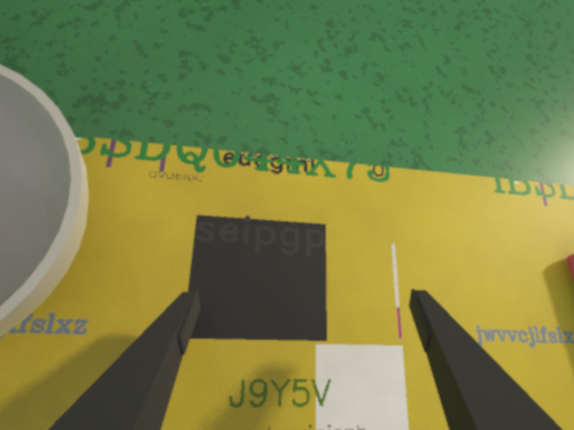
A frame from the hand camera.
Q: How far off is point (x=218, y=263) from whoever took this picture? No need to be exact.
A: 170 millimetres
Q: How far off is point (x=171, y=213) from whoever took this picture? No need to be exact.
A: 175 millimetres
Q: How far off is point (x=136, y=28) from whoever took this picture? No need to be exact.
A: 209 millimetres
Q: How far off is point (x=378, y=198) from whoever took this picture? No need to be exact.
A: 192 millimetres
Q: How far off is point (x=15, y=126) from whoever took this picture? No need to be exact.
A: 157 millimetres
